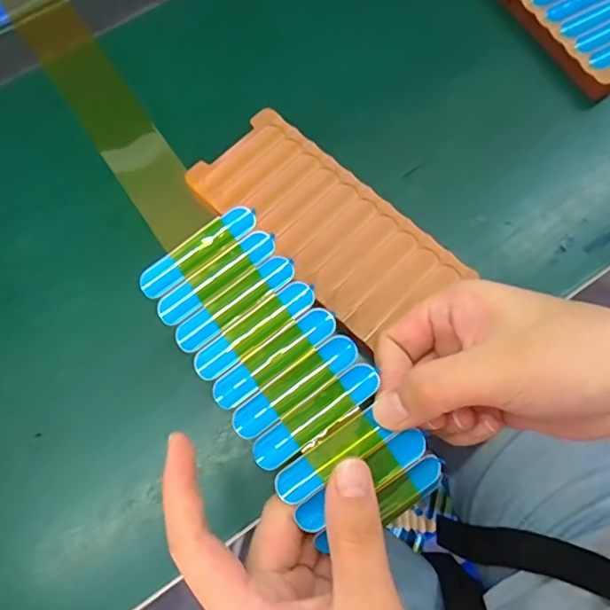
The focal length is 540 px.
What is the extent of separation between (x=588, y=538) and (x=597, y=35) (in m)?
0.375

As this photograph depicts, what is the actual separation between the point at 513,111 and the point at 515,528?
337mm

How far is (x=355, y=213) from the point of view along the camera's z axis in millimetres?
324

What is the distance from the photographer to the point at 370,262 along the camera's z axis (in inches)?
12.24

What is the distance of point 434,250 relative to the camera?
315 millimetres

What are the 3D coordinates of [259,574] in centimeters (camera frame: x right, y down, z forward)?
(-1.7, 10.1, 20.4)

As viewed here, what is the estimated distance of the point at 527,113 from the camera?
370mm

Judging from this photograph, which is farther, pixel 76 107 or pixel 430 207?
pixel 430 207

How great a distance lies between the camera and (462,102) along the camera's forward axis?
0.376m

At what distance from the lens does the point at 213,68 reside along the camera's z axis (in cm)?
39.5

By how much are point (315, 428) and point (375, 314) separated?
92mm

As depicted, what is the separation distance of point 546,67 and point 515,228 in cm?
13.6

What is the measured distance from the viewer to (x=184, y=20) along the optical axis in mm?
402

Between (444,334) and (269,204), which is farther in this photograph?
(269,204)

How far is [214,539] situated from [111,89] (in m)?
0.222

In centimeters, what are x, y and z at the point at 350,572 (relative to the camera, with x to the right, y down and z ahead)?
(1.6, 9.4, 19.1)

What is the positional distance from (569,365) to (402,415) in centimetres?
6.5

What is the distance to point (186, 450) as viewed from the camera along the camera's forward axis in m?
0.223

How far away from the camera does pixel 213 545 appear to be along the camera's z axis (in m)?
0.202

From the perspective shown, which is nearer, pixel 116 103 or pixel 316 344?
pixel 316 344

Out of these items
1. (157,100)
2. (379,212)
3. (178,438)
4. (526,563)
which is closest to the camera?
(178,438)

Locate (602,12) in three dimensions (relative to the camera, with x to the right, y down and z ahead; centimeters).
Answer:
(20.5, -20.1, 37.5)

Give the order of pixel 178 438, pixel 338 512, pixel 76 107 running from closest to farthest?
1. pixel 338 512
2. pixel 178 438
3. pixel 76 107
